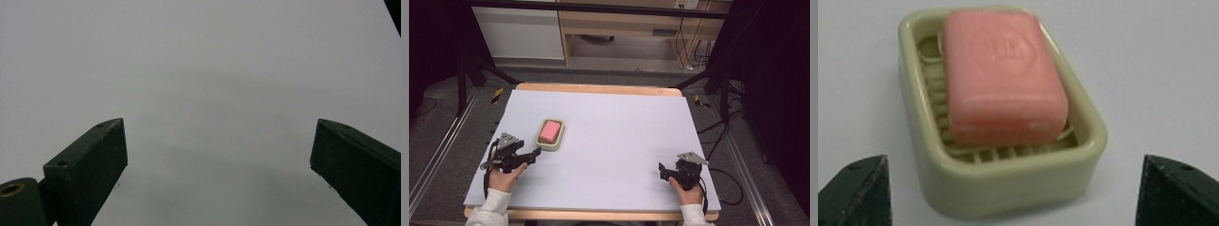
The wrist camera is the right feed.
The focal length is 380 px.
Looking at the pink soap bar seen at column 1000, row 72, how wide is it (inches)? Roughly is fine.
2 in.

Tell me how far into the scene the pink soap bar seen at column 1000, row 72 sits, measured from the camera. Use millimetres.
170 mm.

